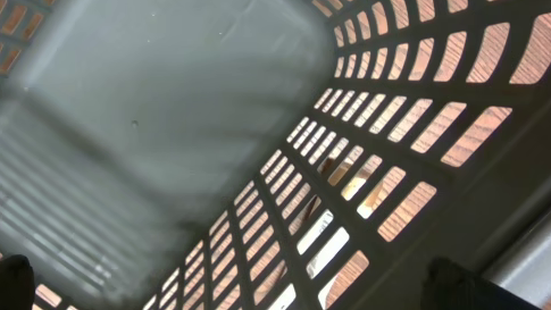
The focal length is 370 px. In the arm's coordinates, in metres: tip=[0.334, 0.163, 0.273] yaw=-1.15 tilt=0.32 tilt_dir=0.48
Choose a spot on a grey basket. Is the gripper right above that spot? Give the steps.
Grey basket: at (426, 157)
Going straight down, the gripper lands at: (226, 145)
Offset right in the image ≈ 0.085 m
Offset up in the image ≈ 0.022 m (measured in the arm's xy plane; from this camera angle, the point appears below the landing spot)
Image right, in the arm's axes = (cos(yaw), sin(yaw)) = (cos(-1.15), sin(-1.15)) = (0.408, -0.913)
Image up, in the arm's axes = (-sin(yaw), cos(yaw)) = (0.913, 0.408)
Move = offset right * image right + offset up * image up = 0.085 * (0.408, -0.913) + 0.022 * (0.913, 0.408) = (0.055, -0.069) m
Goal = tip + move = (0.334, 0.163) + (0.055, -0.069) = (0.389, 0.094) m
Distance to move = sqrt(0.055^2 + (-0.069)^2) = 0.088 m
Lined up (within 0.02 m)? 0.088 >= 0.02, so no
